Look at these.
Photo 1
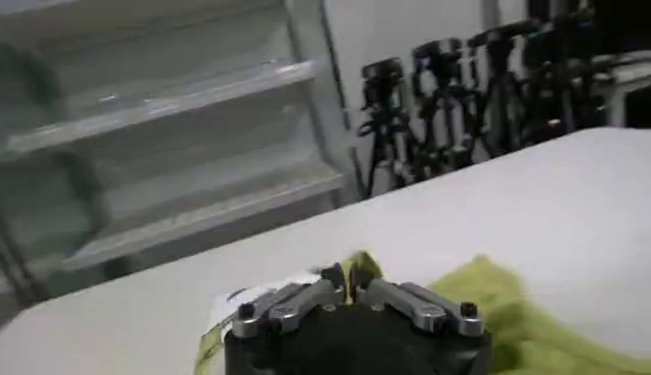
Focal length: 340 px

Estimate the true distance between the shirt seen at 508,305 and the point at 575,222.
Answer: 20 cm
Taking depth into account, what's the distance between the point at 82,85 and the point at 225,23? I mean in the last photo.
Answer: 58 cm
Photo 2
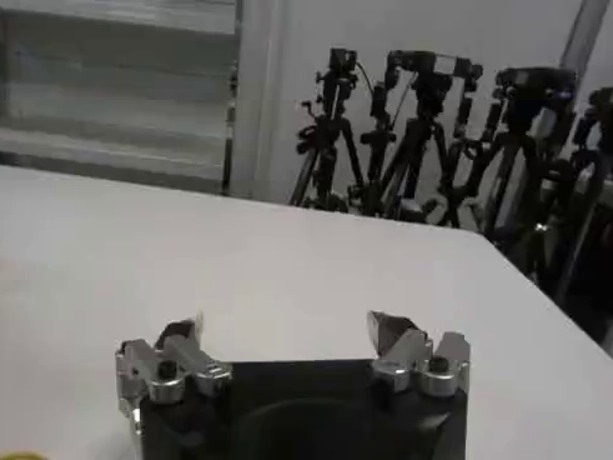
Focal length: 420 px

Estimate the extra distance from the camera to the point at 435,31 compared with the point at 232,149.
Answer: 52 cm
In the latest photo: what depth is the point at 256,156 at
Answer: 152 cm
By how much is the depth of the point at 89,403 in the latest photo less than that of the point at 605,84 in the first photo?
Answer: 103 cm
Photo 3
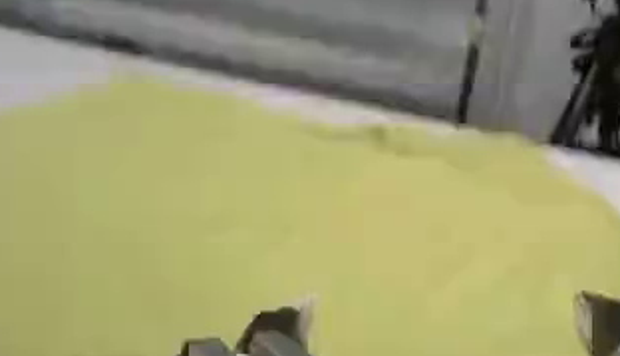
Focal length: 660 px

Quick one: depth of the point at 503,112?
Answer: 161 cm
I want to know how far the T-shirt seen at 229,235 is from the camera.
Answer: 42 cm
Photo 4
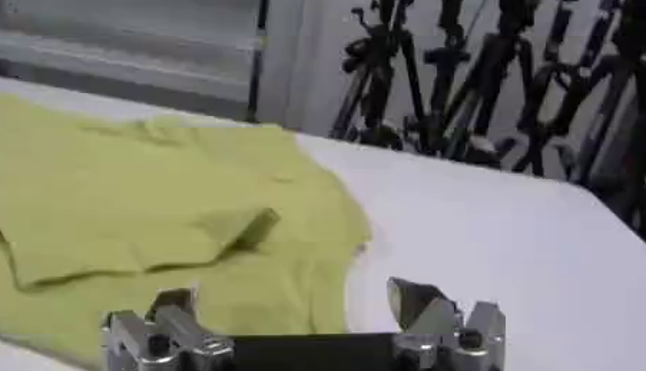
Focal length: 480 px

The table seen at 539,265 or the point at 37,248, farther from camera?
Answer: the table seen at 539,265
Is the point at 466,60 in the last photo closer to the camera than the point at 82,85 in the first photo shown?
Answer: yep
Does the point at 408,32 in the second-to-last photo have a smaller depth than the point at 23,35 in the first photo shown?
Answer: nope
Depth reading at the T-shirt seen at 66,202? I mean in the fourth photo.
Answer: 33 cm
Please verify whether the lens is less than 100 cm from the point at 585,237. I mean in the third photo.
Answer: yep
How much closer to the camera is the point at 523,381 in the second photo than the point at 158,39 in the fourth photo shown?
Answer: 99 cm
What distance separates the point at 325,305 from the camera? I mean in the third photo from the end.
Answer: 39 cm
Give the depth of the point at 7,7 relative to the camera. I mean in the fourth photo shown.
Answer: 137 cm
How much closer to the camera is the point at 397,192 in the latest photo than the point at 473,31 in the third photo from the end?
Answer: 105 cm
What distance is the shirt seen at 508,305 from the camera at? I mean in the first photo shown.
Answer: 30 cm
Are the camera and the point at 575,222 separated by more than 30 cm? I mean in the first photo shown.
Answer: yep
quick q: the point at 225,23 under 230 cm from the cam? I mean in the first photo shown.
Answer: yep
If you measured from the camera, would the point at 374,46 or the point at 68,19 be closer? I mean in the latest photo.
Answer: the point at 374,46
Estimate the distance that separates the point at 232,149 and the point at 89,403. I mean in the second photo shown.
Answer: 80 cm
